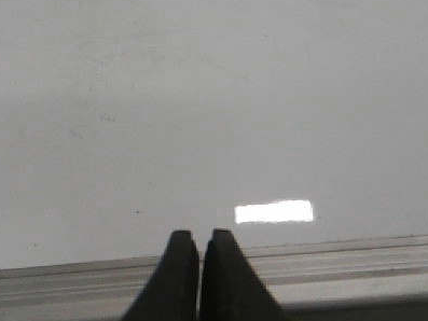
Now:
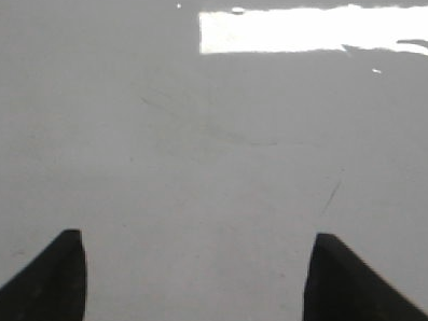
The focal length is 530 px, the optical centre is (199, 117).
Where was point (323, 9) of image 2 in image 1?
out of view
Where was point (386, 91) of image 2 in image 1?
out of view
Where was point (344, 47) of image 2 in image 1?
out of view
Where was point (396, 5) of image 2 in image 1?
out of view
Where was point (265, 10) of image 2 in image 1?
out of view
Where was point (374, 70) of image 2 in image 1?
out of view
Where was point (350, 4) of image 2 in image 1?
out of view
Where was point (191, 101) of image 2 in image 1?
out of view
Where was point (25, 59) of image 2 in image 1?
out of view
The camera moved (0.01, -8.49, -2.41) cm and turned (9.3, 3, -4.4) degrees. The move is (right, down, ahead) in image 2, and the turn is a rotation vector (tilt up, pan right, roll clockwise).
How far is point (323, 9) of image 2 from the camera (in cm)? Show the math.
Same point in image 1: out of view, so can't triangulate
Depth by eye ≈ 24.5 cm
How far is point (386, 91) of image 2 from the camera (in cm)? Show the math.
Same point in image 1: out of view, so can't triangulate
Depth by eye ≈ 23.7 cm
